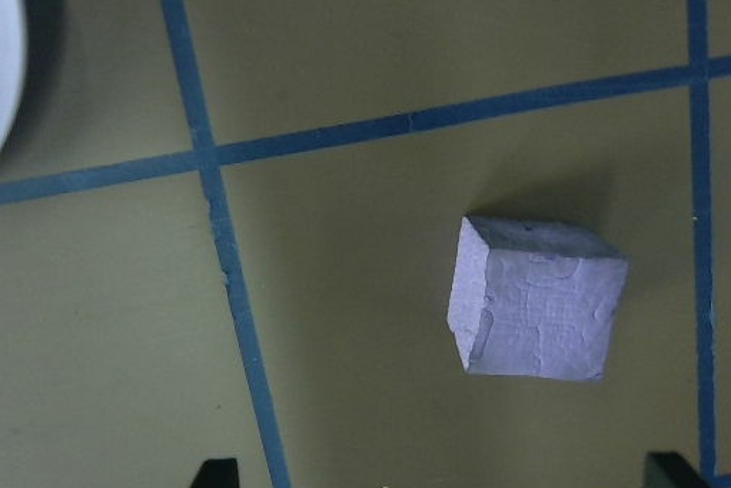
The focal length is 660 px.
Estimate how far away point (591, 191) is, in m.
0.342
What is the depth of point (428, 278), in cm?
34.7
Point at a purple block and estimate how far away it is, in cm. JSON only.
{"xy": [540, 302], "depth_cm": 29.8}
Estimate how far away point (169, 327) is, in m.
0.337
